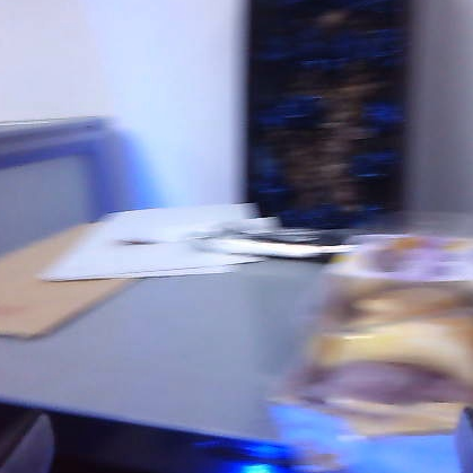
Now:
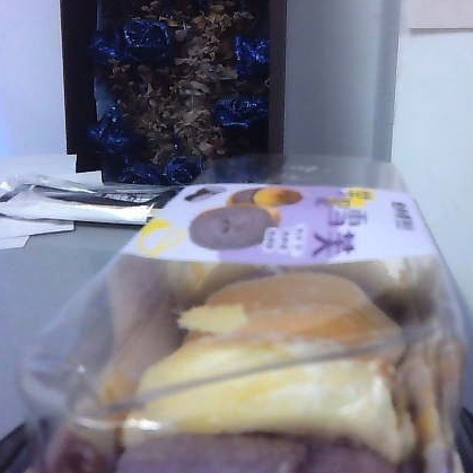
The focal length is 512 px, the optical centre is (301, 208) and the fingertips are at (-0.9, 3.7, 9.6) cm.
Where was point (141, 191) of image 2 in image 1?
[301, 232]
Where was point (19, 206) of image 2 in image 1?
[221, 244]
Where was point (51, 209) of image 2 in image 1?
[243, 246]
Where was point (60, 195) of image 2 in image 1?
[245, 236]
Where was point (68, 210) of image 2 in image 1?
[255, 247]
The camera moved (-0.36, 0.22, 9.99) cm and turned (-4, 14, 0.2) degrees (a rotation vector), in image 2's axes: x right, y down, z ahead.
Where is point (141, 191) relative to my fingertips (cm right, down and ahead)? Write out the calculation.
Same point in image 1: (301, 232)
Lens distortion: small
Corrected for the turn = (301, 232) rotated by (4, -14, -0.2) degrees = (173, 196)
Parallax in x = 173 - 141 = 32 px
Pixels from centre = 173 - 301 = -128 px
Depth = (focal length * move right - pixels from centre * move ahead) / parallax = (512 * (-0.36) - (-128) * 9.99) / 32 = (-184.32 - (-1278.72)) / 32 = 1094.4 / 32 = 34.2 cm
Right of the camera = (x - centre x) * depth / focal length = (141 - 301) * 34.2 / 512 = -10.7 cm
Down from the camera = (y - centre y) * depth / focal length = (191 - 208) * 34.2 / 512 = -1.1 cm
From the fingertips = (right, down, depth) - fingertips = (-10.7, -1.1, 34.2) - (-0.9, 3.7, 9.6) = (-9.8, -4.8, 24.6) cm
Between the fingers? no
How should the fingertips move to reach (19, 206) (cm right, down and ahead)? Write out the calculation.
Same point in image 1: (221, 244)
Lens distortion: small
Corrected for the turn = (221, 244) rotated by (4, -14, -0.2) degrees = (85, 210)
Parallax in x = 85 - 19 = 66 px
Pixels from centre = 85 - 301 = -216 px
Depth = (focal length * move right - pixels from centre * move ahead) / parallax = (512 * (-0.36) - (-216) * 9.99) / 66 = (-184.32 - (-2157.84)) / 66 = 1973.52 / 66 = 29.9 cm
Right of the camera ~ -16.2 cm
Down from the camera ~ -0.1 cm
From the fingertips = (right, down, depth) - fingertips = (-16.2, -0.1, 29.9) - (-0.9, 3.7, 9.6) = (-15.3, -3.8, 20.3) cm
Between the fingers? no
